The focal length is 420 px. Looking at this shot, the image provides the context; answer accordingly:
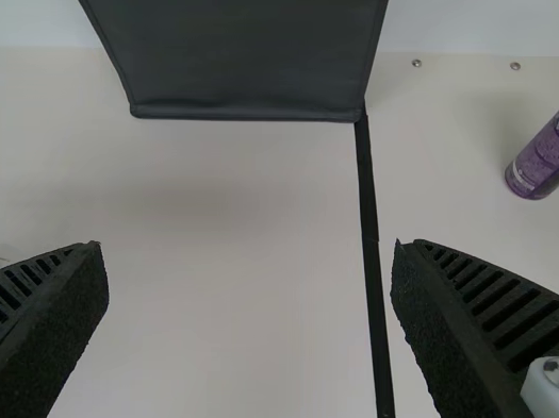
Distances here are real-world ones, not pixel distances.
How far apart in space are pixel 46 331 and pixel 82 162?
0.48 metres

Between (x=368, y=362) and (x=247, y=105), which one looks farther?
(x=247, y=105)

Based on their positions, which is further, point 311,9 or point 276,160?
point 276,160

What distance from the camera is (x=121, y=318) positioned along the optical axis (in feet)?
1.39

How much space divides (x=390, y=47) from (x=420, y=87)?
0.08 meters

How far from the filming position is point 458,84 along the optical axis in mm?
582

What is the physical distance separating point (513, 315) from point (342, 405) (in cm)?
35.4

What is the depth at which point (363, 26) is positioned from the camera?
424 millimetres

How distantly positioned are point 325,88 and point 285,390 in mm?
341

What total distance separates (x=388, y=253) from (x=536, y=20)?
1.269 feet

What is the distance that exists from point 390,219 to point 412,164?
8.5 centimetres

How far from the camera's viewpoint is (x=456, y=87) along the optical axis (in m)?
0.58

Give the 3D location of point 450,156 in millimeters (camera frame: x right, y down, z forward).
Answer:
(215, -65, 526)

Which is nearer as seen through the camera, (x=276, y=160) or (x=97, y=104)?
(x=276, y=160)

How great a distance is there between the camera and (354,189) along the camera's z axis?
0.50 meters

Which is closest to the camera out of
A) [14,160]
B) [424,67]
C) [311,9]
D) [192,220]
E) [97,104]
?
[311,9]

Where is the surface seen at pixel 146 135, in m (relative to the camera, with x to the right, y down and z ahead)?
(-0.168, -0.092, 0.531)

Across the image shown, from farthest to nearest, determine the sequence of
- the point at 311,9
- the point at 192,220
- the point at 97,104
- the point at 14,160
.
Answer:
the point at 97,104 > the point at 14,160 > the point at 192,220 > the point at 311,9

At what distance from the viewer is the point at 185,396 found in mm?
392

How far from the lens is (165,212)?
482 millimetres

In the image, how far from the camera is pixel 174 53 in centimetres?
46.0

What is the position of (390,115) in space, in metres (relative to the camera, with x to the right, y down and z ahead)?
(0.146, -0.123, 0.555)

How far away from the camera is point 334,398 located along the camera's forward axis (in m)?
0.39
